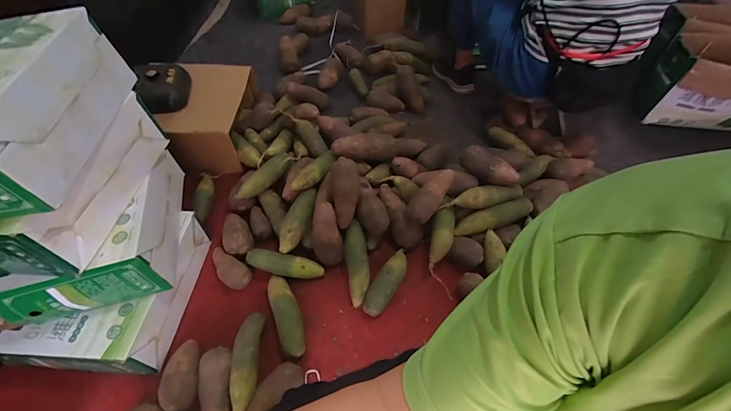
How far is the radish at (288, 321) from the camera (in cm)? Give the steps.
Endpoints: (275, 275), (298, 357)
True size ~ 20.0 cm
Apparent size = sqrt((298 - 275)**2 + (357 - 275)**2) = 85 px
Focal length ~ 340 px
Depth = focal length * true size / apparent size = 340 * 20.0 / 85 = 80.0 cm
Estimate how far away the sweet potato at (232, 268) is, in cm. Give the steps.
Endpoints: (212, 255), (250, 281)
True size ~ 11.9 cm
Apparent size = sqrt((250 - 212)**2 + (281 - 255)**2) = 46 px
Depth = focal length * true size / apparent size = 340 * 11.9 / 46 = 88.0 cm
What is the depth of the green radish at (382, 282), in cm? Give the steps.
Endpoints: (404, 251), (365, 313)
True size ~ 18.1 cm
Apparent size = sqrt((404 - 365)**2 + (313 - 251)**2) = 73 px
Depth = focal length * true size / apparent size = 340 * 18.1 / 73 = 84.3 cm
